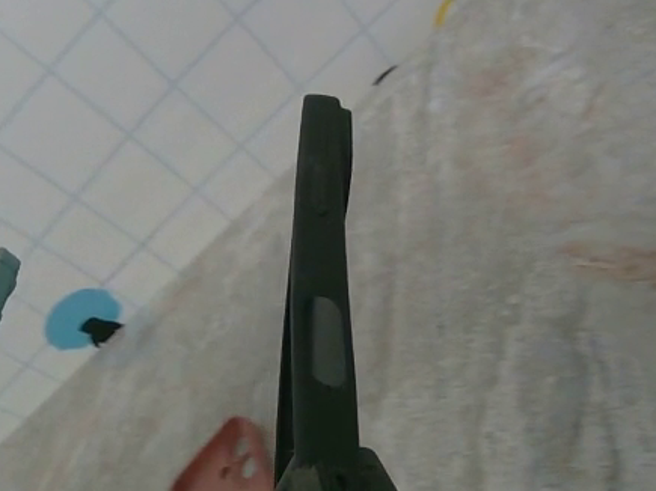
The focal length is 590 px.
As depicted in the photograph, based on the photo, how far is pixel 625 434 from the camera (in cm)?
21.2

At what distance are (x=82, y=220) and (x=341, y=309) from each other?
498 mm

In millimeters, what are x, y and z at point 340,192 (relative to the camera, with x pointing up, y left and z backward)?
(11, -2, -120)

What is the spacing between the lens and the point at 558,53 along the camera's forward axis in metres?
0.36

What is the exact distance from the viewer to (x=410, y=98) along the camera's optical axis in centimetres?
45.2

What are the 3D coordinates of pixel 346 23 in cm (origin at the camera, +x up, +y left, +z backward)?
(18.4, -1.5, -49.5)

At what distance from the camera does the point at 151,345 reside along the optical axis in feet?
1.70

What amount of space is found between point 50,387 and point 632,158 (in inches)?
23.66

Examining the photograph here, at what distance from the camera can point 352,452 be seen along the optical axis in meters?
0.08

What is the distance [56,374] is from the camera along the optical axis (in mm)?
624

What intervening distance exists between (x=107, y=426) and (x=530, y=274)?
0.38 m

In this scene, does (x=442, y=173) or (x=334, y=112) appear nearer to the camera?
(x=334, y=112)

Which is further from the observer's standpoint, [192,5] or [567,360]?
[192,5]

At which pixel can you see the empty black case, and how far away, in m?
(318, 311), 0.095 m

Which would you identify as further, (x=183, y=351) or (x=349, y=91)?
(x=349, y=91)

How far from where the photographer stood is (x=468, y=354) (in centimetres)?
28.1

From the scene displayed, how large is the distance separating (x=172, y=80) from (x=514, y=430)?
38.5 cm

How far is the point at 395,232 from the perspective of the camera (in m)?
0.37
